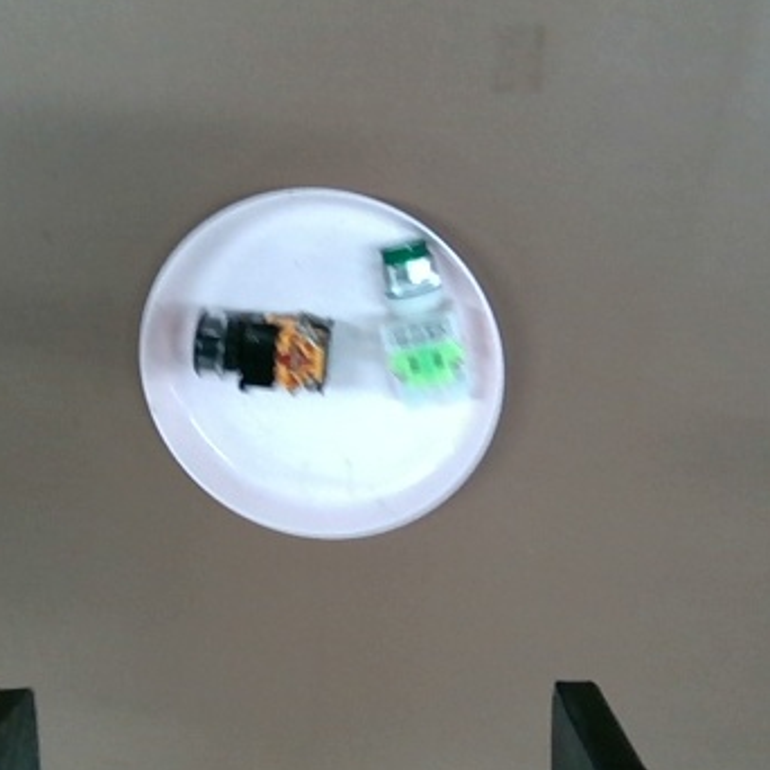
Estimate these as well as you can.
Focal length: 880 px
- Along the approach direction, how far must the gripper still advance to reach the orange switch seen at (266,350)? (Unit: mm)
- ~272 mm
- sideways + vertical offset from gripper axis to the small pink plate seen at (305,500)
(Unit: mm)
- Left 18 mm, down 35 mm
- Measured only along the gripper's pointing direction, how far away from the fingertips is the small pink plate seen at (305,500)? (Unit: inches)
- ~12.5 in
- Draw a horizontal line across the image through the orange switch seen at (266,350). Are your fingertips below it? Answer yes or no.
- Yes
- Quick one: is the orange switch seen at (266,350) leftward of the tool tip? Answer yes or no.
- Yes
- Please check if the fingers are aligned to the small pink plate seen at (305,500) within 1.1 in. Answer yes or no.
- No
